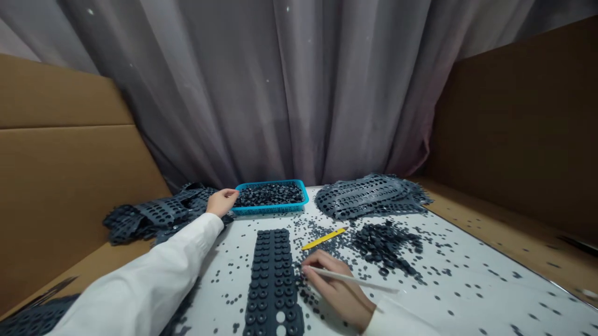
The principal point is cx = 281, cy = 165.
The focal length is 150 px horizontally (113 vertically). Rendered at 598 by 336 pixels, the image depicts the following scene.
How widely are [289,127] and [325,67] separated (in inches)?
10.26

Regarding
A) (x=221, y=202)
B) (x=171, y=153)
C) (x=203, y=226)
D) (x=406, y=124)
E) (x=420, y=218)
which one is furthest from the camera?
(x=171, y=153)

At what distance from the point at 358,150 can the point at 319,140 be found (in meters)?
0.172

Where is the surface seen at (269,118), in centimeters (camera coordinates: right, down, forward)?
(-4.1, -21.0, 49.4)

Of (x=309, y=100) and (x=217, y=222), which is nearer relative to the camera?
(x=217, y=222)

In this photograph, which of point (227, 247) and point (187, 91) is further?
point (187, 91)

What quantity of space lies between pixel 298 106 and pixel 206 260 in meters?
0.612

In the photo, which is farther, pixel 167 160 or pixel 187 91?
pixel 167 160

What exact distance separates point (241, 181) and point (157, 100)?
486mm

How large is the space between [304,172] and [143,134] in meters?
0.656

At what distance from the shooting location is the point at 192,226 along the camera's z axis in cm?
28.8

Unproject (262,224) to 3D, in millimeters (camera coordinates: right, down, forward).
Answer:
(-59, 247, 453)

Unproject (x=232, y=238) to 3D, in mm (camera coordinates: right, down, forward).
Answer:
(-139, 276, 413)

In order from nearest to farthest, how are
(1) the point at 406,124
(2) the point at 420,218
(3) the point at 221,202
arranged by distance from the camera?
(3) the point at 221,202
(2) the point at 420,218
(1) the point at 406,124

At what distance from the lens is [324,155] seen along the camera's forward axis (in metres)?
0.583

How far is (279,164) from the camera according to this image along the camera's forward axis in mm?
589

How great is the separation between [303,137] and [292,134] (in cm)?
4.4

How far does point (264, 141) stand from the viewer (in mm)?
549

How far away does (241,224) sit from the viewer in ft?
1.528

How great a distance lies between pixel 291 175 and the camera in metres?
0.628

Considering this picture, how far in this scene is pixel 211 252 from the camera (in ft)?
1.227

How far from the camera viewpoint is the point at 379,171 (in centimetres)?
63.4

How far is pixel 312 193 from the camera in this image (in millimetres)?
613
